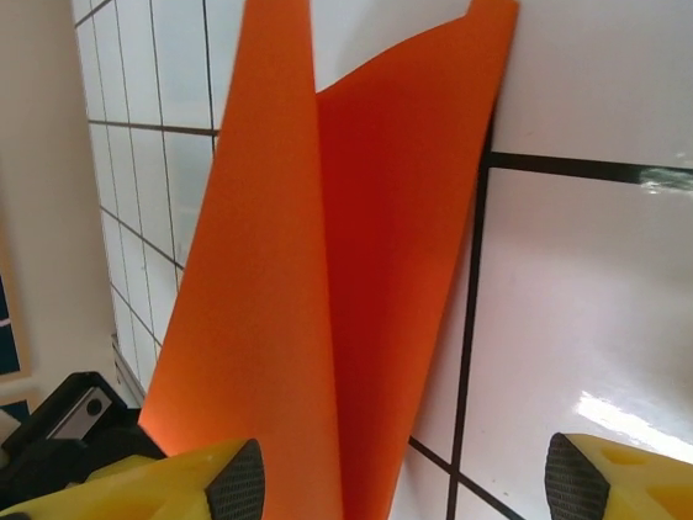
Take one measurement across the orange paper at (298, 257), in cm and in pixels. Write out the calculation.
Actual size ~ 7.0 cm
Edges: (196, 232), (446, 294)
Size in pixels = sqrt((446 - 196)**2 + (294 - 232)**2) = 258 px
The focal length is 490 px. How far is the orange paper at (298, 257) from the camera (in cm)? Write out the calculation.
Depth = focal length * actual size / size in pixels = 490 * 7.0 / 258 = 13.3 cm
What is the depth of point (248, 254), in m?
0.114
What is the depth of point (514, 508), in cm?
14.1
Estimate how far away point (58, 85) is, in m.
0.569
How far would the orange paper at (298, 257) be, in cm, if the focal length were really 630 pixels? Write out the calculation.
Depth = focal length * actual size / size in pixels = 630 * 7.0 / 258 = 17.1 cm
